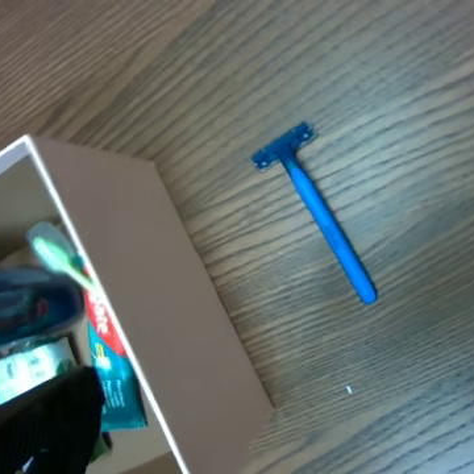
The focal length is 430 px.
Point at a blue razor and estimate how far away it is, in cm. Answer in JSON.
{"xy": [315, 210], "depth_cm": 25.2}
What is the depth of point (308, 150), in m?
0.27
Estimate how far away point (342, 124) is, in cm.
26.4
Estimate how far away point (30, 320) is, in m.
0.26
